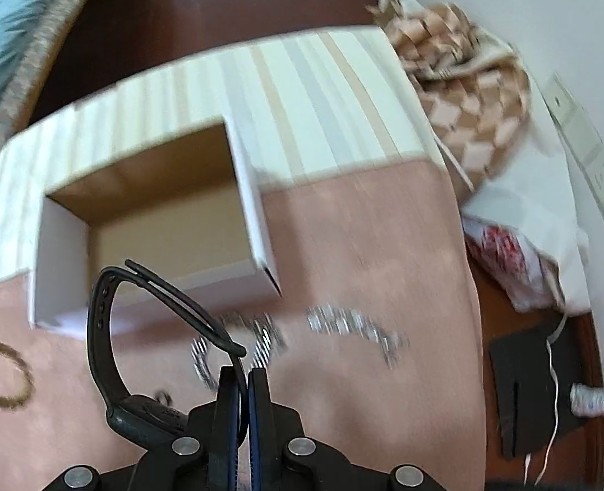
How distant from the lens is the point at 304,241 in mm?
270

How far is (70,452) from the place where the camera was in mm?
216

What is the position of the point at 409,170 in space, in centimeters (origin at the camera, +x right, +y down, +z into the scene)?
(9.4, -6.6, 28.7)

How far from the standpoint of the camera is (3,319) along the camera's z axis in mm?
273

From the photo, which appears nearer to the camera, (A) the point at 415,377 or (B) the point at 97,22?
(A) the point at 415,377

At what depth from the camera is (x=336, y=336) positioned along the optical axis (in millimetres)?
241

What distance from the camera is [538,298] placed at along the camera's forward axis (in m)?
0.579

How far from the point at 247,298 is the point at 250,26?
1.243 m

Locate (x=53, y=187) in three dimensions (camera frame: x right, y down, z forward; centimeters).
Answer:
(-20.7, -5.7, 23.7)

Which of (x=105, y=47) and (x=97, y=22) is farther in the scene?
(x=97, y=22)

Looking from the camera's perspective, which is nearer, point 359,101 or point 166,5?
point 359,101

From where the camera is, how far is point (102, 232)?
291mm

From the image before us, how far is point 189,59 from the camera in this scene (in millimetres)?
380

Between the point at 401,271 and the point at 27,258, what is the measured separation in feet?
1.253

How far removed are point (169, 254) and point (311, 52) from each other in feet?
0.910

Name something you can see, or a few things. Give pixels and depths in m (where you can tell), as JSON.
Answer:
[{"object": "coin-link bracelet", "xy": [356, 329]}, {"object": "black watch", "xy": [132, 356], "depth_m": 0.247}]

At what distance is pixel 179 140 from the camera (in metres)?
0.244

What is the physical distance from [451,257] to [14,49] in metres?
0.901
